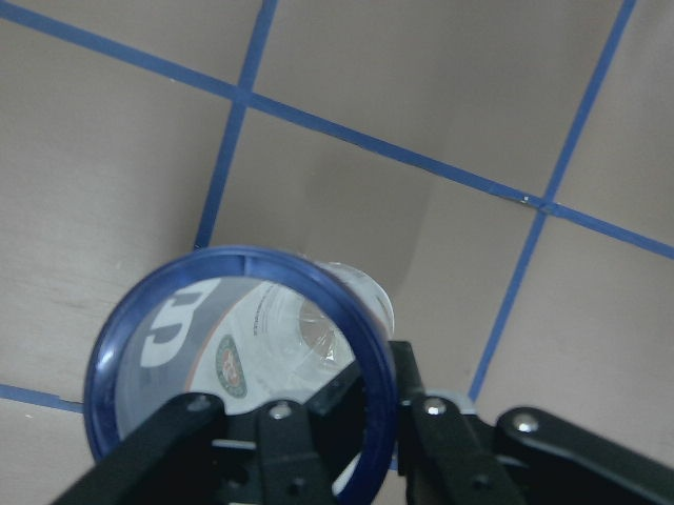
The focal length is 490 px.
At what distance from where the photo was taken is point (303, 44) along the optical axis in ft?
1.062

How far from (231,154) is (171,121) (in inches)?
1.65

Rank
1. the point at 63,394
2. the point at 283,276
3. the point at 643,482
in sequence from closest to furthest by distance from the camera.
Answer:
the point at 643,482, the point at 283,276, the point at 63,394

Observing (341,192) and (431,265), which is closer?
(341,192)

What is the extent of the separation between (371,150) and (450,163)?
0.063 meters

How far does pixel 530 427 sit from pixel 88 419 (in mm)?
124

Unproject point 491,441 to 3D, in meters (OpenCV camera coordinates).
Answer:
(0.031, 0.040, 0.104)

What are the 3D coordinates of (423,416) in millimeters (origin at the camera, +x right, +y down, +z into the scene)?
(18, 38, 113)

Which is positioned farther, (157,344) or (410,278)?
(410,278)

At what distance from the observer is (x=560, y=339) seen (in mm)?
437

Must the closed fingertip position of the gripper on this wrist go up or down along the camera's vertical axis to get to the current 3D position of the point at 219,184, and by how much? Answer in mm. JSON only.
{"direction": "up", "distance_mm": 83}

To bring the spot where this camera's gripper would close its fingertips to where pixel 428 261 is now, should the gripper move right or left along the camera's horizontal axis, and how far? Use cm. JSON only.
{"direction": "right", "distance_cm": 5.3}

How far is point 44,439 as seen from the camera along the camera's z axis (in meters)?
0.338

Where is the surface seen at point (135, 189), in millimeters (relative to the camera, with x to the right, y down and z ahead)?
(-135, -39, 317)

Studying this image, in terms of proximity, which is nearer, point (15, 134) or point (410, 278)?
point (15, 134)

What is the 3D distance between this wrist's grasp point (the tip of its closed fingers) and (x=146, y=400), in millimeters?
79

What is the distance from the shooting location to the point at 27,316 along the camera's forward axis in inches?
12.49

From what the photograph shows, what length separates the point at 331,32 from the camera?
326 millimetres

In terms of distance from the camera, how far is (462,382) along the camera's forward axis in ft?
1.374

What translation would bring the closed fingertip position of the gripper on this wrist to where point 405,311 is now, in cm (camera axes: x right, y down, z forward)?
(3.6, 1.0, 23.0)

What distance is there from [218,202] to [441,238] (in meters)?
0.170

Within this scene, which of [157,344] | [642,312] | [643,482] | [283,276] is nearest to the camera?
[643,482]

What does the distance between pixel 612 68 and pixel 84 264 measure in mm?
417

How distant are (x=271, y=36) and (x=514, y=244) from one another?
0.244m

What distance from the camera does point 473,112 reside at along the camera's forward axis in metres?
0.367

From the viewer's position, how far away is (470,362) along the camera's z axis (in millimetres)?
417

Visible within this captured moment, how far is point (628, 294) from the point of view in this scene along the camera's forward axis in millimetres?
446
